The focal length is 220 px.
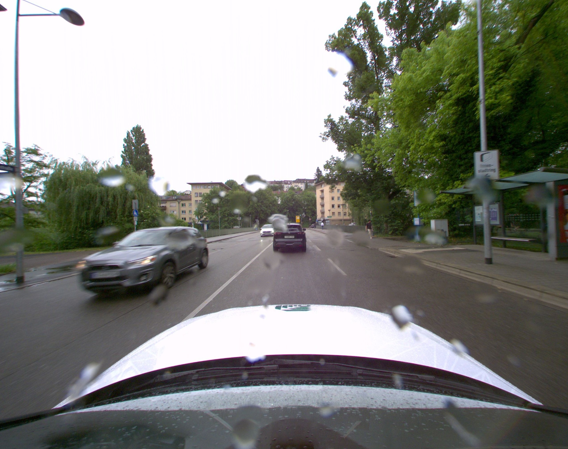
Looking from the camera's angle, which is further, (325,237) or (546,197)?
(325,237)

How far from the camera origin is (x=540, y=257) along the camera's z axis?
665 cm

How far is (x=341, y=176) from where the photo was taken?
23210mm

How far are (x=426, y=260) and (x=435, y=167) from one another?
448 inches

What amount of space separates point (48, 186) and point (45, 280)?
58.5 feet

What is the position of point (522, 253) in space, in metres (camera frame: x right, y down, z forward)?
(8.38, 1.02, 7.38)

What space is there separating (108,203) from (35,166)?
6.77 m

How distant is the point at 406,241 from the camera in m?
15.1

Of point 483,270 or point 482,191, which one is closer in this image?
point 483,270

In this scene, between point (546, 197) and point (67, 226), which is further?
point (67, 226)

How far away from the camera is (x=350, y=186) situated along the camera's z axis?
82.4 feet

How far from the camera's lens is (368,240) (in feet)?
57.5

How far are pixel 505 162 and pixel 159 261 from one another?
17024 mm

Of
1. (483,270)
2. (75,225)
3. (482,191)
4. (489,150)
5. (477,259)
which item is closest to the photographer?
(483,270)

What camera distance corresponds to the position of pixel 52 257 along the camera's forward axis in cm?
1465

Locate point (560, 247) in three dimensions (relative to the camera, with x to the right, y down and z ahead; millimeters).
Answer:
(8361, 701, 6308)

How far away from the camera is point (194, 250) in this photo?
23.8ft

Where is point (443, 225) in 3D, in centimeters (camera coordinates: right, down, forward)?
(887, 4, 1180)

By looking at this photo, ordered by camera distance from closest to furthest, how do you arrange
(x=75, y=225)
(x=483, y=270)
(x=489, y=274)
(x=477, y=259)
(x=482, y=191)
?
(x=489, y=274), (x=483, y=270), (x=477, y=259), (x=482, y=191), (x=75, y=225)

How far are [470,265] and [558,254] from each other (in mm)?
2749

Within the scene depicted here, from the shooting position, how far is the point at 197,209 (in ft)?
228

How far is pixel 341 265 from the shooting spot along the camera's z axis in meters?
7.90

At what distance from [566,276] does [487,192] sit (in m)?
6.81
